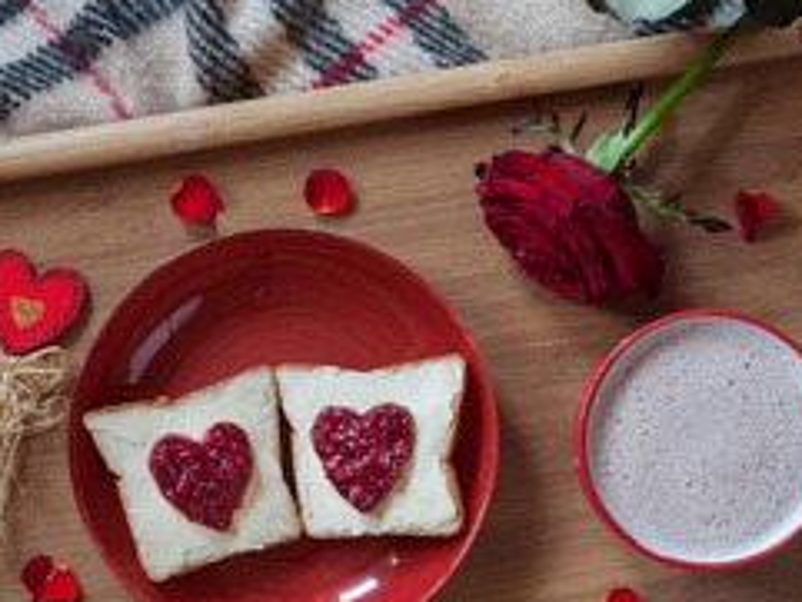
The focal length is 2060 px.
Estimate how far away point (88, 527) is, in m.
0.861
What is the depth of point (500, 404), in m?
0.893
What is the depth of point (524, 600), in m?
0.895
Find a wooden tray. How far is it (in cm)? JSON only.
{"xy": [530, 357], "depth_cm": 89.4}
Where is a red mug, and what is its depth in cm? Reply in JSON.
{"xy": [713, 440], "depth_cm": 86.5}
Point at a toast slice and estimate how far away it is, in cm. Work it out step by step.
Pixel: (201, 473)
Opposite edges: (194, 570), (201, 390)
Size in pixels = √((201 − 194)² + (570 − 390)²) = 180 px
Real size ≈ 7.7 cm
Distance from the camera = focal length × real size / size in pixels = 2060 × 7.7 / 180 = 88.1 cm
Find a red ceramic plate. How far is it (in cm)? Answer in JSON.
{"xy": [244, 334], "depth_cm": 90.7}
